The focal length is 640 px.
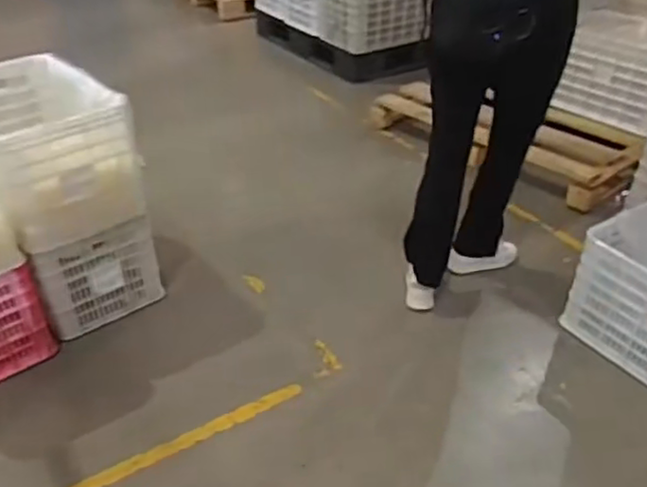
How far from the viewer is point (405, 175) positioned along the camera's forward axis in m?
2.885

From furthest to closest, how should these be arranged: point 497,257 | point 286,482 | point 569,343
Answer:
point 497,257, point 569,343, point 286,482

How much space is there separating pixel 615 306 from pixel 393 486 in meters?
0.723

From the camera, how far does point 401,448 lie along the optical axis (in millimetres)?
1455

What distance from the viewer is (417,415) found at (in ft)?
4.910

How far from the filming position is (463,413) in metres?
1.494

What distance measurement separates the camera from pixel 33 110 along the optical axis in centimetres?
201.2

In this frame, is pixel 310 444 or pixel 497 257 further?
pixel 497 257

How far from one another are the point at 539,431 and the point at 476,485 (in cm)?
21.0

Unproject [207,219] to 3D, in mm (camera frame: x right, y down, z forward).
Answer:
(-495, -82, 2772)

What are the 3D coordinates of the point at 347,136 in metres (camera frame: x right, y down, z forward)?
(0.104, -0.437, 2.909)

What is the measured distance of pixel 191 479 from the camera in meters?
1.328

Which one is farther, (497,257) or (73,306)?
(497,257)

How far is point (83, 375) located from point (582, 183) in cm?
172.7

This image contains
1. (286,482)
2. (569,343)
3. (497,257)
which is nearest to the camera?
(286,482)

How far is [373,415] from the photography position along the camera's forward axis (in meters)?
1.527

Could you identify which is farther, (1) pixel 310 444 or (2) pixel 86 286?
(2) pixel 86 286

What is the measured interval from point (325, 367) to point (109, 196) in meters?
0.730

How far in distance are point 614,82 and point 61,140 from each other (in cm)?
190.1

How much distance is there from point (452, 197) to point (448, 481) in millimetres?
773

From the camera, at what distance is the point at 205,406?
1576 millimetres

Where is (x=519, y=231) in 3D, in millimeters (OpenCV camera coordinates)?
(632, -22, 2103)

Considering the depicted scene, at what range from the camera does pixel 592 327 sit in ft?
5.480
